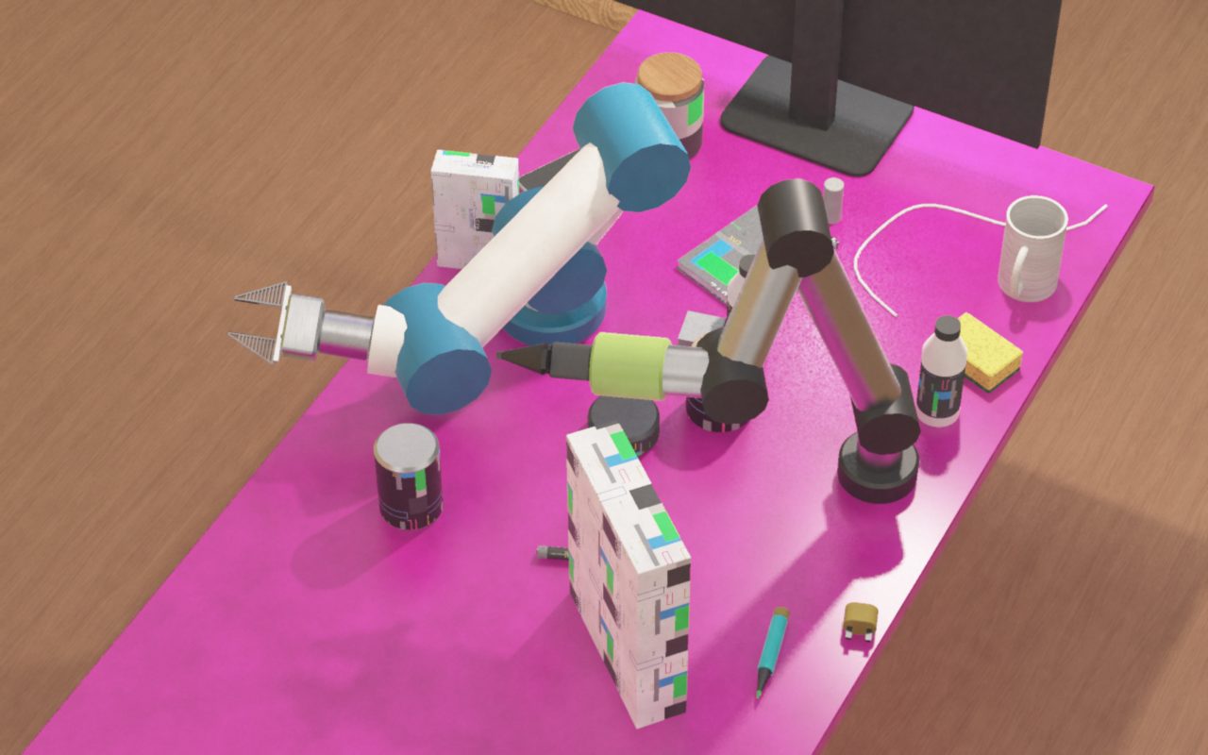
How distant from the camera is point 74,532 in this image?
4121 mm

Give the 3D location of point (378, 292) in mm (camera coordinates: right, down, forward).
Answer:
(-357, -136, 4451)

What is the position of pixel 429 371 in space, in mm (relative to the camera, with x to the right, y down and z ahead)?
(-199, -7, 3202)

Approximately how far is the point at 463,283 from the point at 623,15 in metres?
1.685

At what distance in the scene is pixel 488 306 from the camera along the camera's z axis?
10.621 ft

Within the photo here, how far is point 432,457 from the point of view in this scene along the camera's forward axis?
315.2cm

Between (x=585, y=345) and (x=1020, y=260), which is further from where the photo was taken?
(x=1020, y=260)

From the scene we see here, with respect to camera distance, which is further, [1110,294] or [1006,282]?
[1110,294]

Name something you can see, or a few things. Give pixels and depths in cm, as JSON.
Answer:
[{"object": "box", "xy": [628, 573], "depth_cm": 287.1}, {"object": "mug", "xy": [1031, 248], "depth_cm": 339.4}]

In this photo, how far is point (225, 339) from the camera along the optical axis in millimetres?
4383

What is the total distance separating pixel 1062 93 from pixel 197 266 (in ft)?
4.875

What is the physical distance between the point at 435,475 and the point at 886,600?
52.8 centimetres

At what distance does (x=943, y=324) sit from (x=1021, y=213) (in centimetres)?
28.1

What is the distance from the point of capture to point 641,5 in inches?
146.01

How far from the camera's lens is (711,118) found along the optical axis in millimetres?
3689

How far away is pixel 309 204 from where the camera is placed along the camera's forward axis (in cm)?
458.6

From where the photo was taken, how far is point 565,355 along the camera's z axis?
118.80 inches

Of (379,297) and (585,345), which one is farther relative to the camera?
(379,297)
